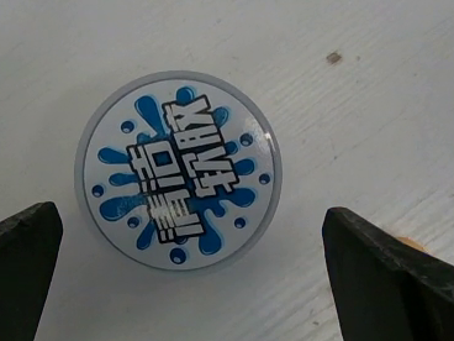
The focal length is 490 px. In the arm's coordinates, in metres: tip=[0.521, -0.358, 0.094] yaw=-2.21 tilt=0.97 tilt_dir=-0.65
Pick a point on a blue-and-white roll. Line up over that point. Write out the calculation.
Blue-and-white roll: at (179, 171)
Going straight down, the gripper lands at: (189, 217)
Offset right in the picture: about -0.003 m
Offset up in the picture: about 0.014 m
Picture right, in the arm's axes = (cos(yaw), sin(yaw)) = (cos(-2.21), sin(-2.21)) = (-0.597, -0.803)
Picture up, in the arm's axes = (-sin(yaw), cos(yaw)) = (0.803, -0.597)
Move = offset right * picture right + offset up * picture up = -0.003 * (-0.597, -0.803) + 0.014 * (0.803, -0.597) = (0.013, -0.006) m
Target = tip + move = (0.521, -0.358) + (0.013, -0.006) = (0.534, -0.364) m
Distance to move = sqrt(0.013^2 + (-0.006)^2) = 0.014 m
Lined up before the move (within 0.02 m)? 0.014 < 0.02, so yes
